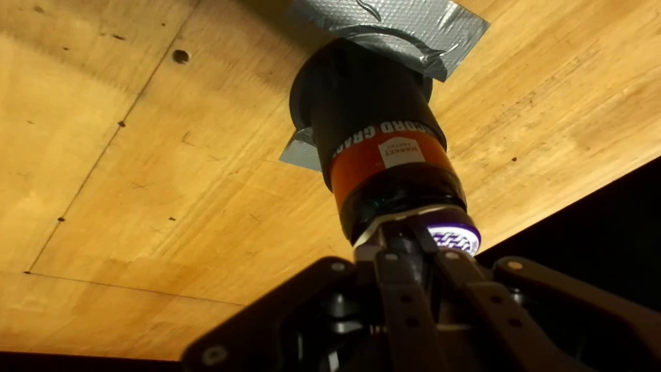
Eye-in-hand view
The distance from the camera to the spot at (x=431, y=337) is 8 cm.
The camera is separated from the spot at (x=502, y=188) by 42 cm.
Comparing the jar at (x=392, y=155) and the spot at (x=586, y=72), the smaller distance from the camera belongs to the jar at (x=392, y=155).
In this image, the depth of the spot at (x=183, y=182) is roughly 32 cm.
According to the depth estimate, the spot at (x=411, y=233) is 16 cm from the camera.
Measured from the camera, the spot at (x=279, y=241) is 42 cm away.
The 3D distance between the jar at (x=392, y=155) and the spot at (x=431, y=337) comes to 13 cm.
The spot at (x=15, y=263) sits 36 cm from the camera.
